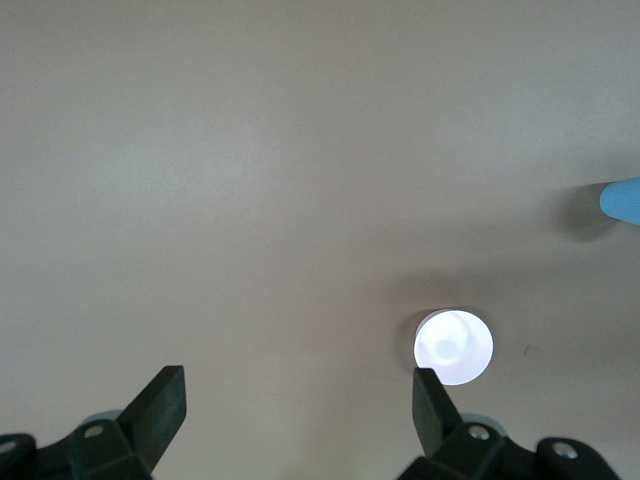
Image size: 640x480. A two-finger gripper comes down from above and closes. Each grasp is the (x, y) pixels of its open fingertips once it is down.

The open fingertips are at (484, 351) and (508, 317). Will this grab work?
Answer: No

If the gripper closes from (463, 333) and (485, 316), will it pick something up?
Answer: Yes

